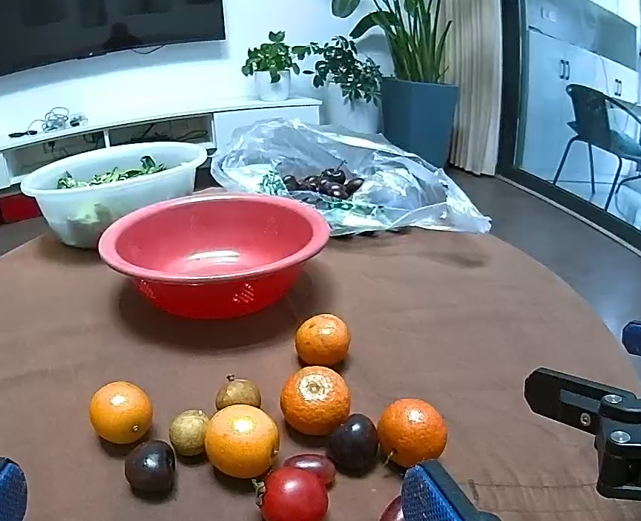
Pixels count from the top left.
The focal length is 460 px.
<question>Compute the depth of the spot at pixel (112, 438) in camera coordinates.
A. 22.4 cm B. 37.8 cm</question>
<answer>A</answer>
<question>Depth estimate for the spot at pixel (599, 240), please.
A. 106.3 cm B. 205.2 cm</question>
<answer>B</answer>
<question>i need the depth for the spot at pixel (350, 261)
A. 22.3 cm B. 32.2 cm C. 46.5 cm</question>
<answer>C</answer>
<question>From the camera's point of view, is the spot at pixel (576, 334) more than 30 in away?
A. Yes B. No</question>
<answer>B</answer>
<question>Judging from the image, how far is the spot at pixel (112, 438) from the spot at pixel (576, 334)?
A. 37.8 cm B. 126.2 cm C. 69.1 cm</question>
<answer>A</answer>
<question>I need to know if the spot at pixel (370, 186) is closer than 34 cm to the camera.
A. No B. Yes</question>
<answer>A</answer>
